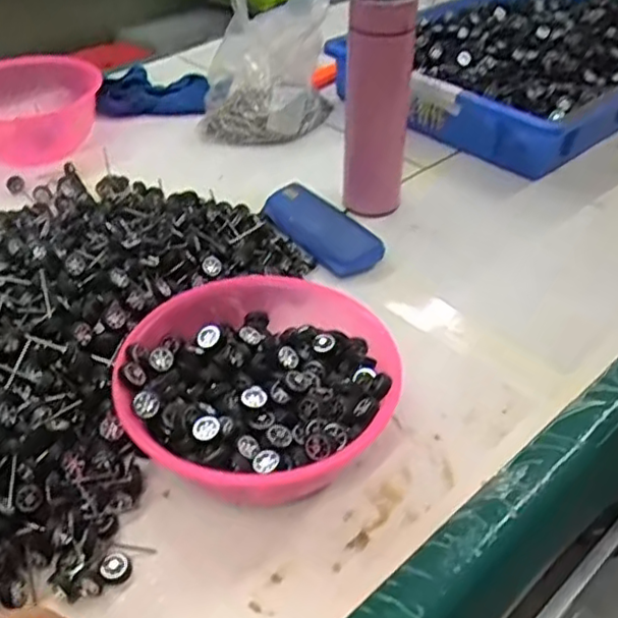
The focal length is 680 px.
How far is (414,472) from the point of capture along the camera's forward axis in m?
0.492

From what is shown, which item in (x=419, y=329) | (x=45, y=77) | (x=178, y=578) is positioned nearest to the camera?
(x=178, y=578)

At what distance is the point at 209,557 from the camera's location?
0.441m

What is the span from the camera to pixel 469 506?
472 millimetres

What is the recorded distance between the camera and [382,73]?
2.154 ft

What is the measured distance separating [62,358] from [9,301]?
71 millimetres

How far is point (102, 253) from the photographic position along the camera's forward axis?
1.938 ft

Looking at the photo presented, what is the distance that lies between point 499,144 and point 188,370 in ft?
1.863

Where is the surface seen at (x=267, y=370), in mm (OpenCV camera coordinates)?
(-30, 44, 484)

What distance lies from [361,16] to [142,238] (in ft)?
0.962

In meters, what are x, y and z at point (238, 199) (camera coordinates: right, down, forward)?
(-0.078, -0.122, 0.757)

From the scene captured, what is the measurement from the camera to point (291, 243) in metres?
0.705

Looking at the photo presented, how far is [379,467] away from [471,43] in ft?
2.745

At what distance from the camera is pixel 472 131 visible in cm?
88.3

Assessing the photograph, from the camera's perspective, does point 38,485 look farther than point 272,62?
No

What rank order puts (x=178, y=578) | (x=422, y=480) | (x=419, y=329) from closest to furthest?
(x=178, y=578) → (x=422, y=480) → (x=419, y=329)

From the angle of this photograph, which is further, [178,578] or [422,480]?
[422,480]

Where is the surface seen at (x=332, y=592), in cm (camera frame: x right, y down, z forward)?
(1.5, 17.8, 42.0)

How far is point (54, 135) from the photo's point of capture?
867mm

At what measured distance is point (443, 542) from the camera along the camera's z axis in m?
0.450

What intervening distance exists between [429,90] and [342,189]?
21.7cm

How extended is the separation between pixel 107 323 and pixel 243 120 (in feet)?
1.474

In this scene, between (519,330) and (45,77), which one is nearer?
(45,77)
